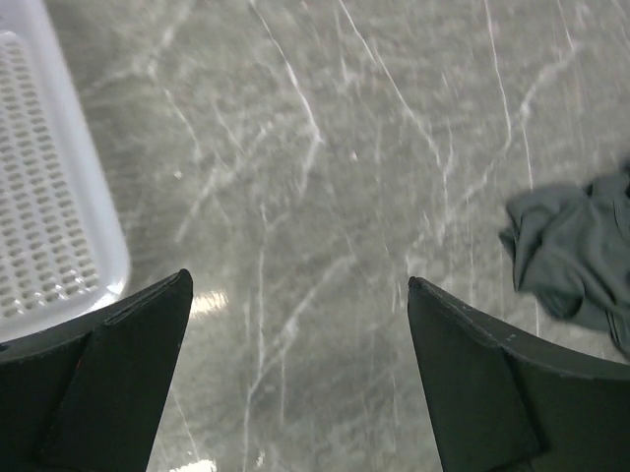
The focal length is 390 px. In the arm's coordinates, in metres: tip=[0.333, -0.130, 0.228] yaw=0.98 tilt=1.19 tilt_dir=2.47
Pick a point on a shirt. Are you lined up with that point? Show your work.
Shirt: pixel (576, 260)
Spot straight below the gripper: (264, 326)
Offset right in the image ~ 0.311 m
Offset up in the image ~ 0.070 m
Image right, in the arm's axes = (cos(yaw), sin(yaw)) = (cos(0.98), sin(0.98)) = (0.557, 0.830)
Image up, in the arm's axes = (-sin(yaw), cos(yaw)) = (-0.830, 0.557)
Move = offset right * image right + offset up * image up = 0.311 * (0.557, 0.830) + 0.070 * (-0.830, 0.557) = (0.115, 0.297) m
Target = tip + move = (0.333, -0.130) + (0.115, 0.297) = (0.448, 0.167) m
Distance to move = sqrt(0.115**2 + 0.297**2) = 0.318 m
Lined up (within 0.02 m)? 0.318 >= 0.02, so no
